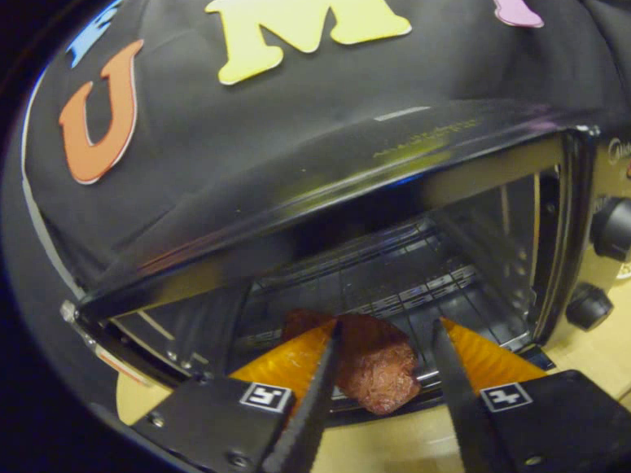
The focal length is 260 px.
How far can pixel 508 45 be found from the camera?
27.8cm

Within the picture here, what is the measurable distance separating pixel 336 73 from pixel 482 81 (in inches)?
11.00

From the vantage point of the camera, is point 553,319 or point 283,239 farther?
point 553,319

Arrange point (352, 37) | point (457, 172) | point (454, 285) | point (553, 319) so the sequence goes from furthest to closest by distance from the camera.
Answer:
point (352, 37) > point (454, 285) > point (553, 319) > point (457, 172)

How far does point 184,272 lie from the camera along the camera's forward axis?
85 millimetres

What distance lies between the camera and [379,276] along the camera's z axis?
241 mm

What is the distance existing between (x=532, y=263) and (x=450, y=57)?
1.537ft

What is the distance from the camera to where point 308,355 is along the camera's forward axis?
0.11 m

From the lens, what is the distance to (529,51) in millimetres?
272

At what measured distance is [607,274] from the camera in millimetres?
78

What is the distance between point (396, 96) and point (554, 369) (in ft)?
1.57

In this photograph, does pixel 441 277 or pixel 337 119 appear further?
pixel 337 119

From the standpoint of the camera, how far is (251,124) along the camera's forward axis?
1.315 feet

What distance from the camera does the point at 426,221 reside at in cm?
28.2

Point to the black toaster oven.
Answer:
(433, 144)

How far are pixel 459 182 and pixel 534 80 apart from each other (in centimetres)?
59.7

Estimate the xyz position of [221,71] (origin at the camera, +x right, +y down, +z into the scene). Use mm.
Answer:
(-206, -329, 363)

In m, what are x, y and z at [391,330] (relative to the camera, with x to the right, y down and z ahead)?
(0.045, 0.071, 0.156)
